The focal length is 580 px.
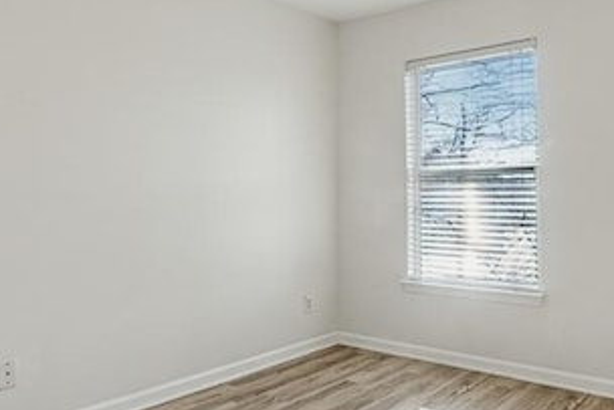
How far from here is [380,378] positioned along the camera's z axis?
3.62 m

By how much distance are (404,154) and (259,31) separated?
4.34ft

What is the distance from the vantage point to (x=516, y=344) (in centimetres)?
361

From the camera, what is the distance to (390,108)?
13.9 feet

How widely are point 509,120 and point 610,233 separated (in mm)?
922

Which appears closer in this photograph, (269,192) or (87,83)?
(87,83)

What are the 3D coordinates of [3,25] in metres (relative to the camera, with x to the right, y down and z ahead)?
(-1.34, -0.80, 2.61)

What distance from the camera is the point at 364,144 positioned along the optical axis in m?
4.37

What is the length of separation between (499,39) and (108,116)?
2.42m

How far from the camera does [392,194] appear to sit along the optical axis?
421 centimetres

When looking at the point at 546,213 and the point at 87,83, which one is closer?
the point at 87,83

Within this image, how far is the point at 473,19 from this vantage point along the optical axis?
12.4ft

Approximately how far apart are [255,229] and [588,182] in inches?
81.0

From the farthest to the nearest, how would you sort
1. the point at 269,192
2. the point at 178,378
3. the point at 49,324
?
the point at 269,192 > the point at 178,378 > the point at 49,324

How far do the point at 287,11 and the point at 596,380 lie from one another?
3.09 metres

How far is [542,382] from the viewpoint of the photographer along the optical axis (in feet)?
11.4

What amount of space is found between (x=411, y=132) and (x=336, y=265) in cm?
118

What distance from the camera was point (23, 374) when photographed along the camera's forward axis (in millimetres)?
2700

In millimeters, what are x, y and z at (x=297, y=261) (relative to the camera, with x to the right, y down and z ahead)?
(-57, 402, 4181)

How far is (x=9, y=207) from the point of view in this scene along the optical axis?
8.68 ft

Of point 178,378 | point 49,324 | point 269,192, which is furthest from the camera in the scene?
point 269,192

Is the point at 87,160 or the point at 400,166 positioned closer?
the point at 87,160

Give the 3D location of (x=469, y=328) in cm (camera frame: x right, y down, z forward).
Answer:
(108, 81, 383)
